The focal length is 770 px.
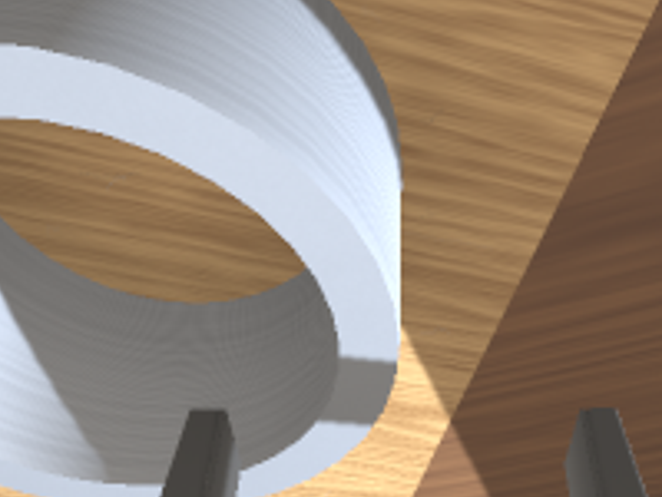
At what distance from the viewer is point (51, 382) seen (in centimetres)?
15.3

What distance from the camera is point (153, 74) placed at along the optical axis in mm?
89

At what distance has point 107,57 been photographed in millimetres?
88

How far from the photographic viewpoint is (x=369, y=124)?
12.1 centimetres

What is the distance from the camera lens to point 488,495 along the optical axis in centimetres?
22.2
